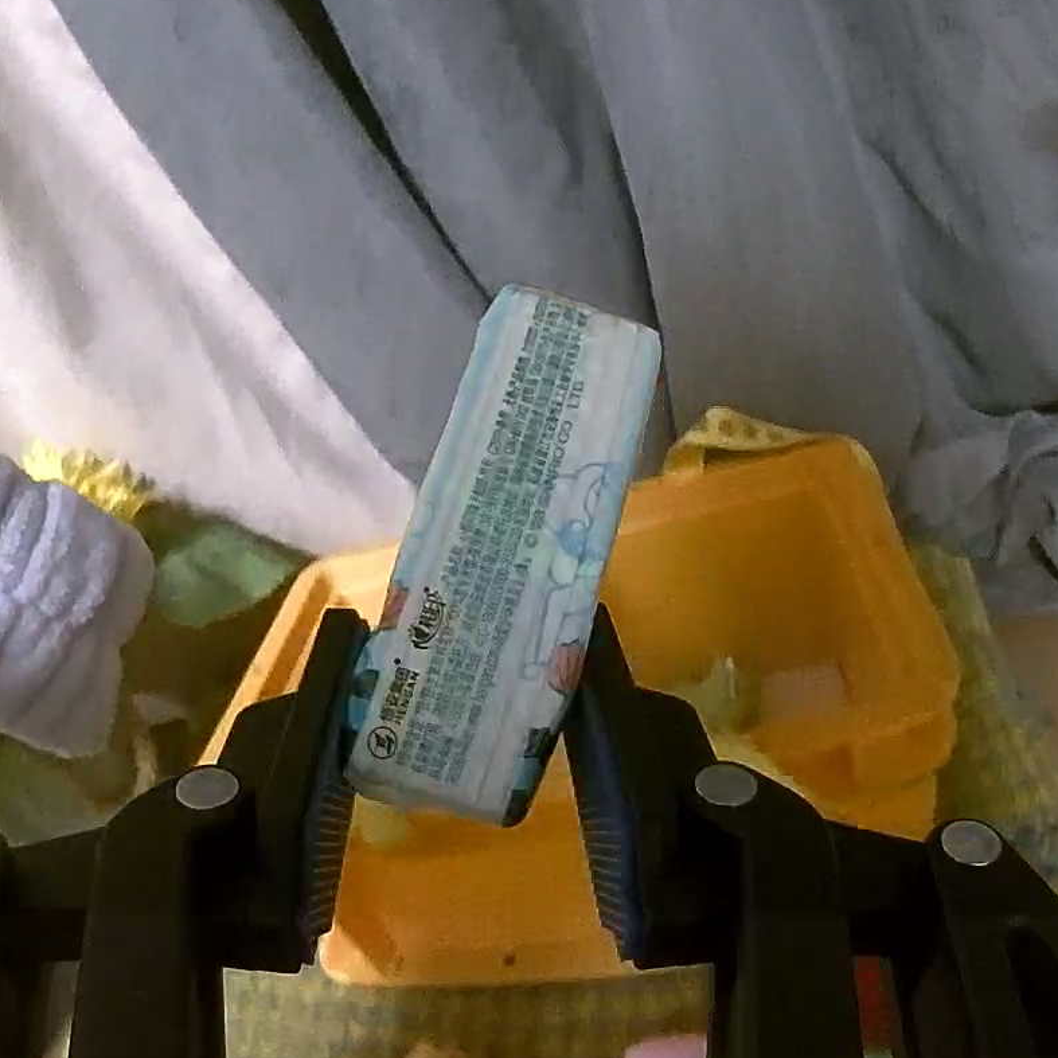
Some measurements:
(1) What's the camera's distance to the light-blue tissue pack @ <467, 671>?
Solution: 10.0 centimeters
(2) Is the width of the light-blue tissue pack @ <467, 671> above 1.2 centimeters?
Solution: Yes
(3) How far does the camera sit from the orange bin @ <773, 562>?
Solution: 39.5 centimeters
